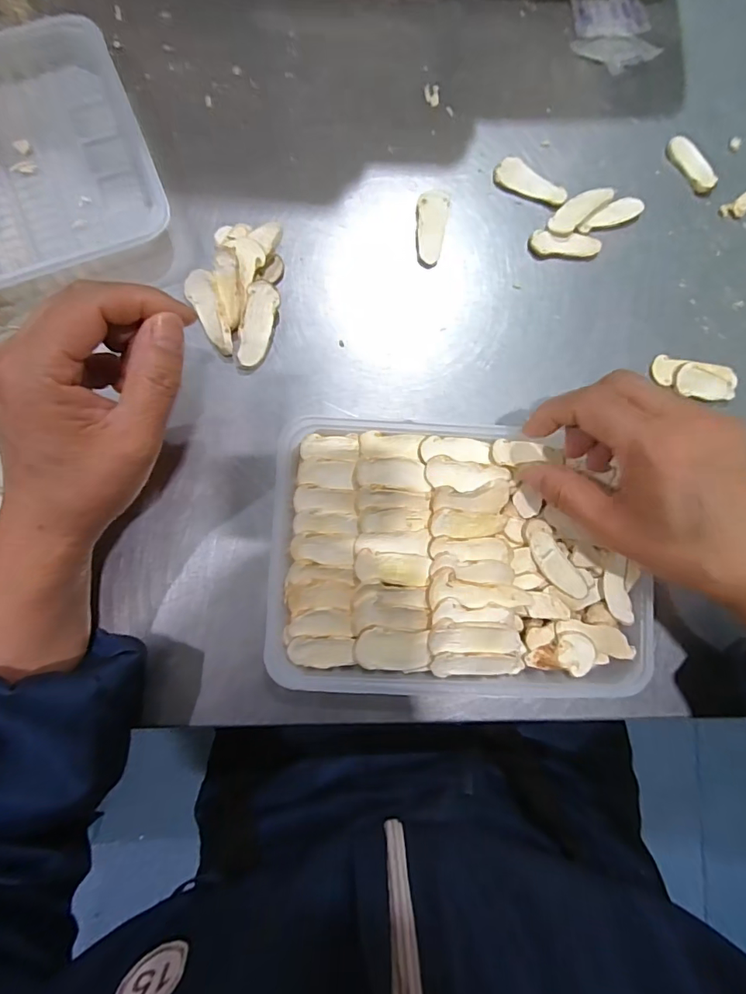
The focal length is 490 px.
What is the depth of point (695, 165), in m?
0.353
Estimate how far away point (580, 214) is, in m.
0.343
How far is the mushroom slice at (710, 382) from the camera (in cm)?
33.9
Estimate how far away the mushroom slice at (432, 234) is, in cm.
33.9
